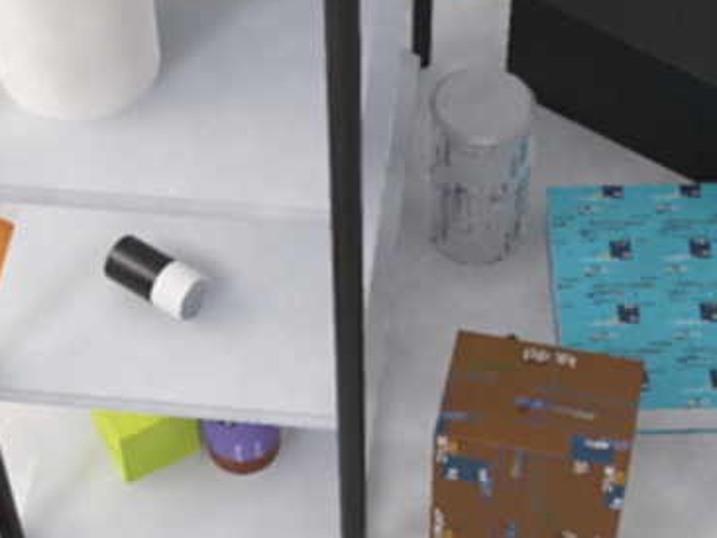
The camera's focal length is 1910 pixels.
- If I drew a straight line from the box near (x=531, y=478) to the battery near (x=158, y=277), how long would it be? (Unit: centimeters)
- The distance of the box near (x=531, y=478) from the battery near (x=158, y=277) is about 21.5 centimetres.
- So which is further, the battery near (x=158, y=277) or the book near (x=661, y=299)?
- Of the battery near (x=158, y=277) and the book near (x=661, y=299), the one farther from the camera is the book.
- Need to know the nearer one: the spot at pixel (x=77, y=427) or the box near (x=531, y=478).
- Between the box near (x=531, y=478) and the spot at pixel (x=77, y=427), the nearer to the camera turns out to be the box near (x=531, y=478).
